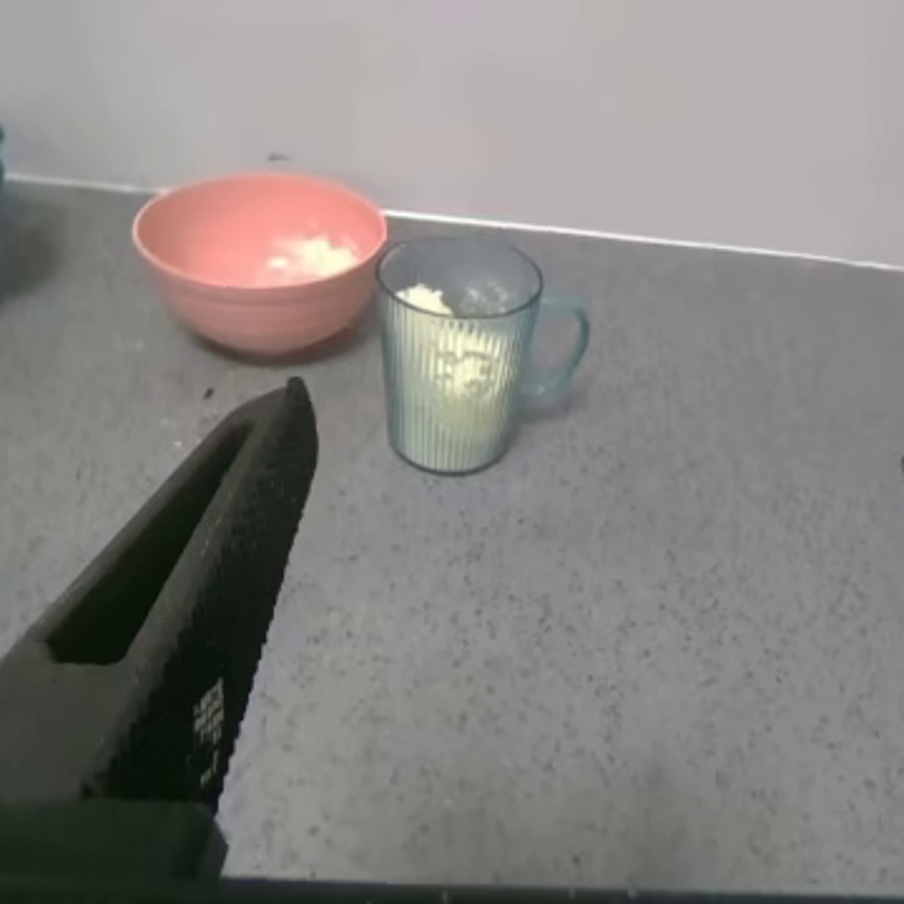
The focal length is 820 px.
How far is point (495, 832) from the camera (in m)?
0.31
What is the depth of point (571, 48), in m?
0.61
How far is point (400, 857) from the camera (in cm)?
30.2
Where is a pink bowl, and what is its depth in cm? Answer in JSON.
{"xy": [259, 242], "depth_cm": 55.7}
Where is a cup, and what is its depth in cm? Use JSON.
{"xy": [450, 352], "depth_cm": 39.6}
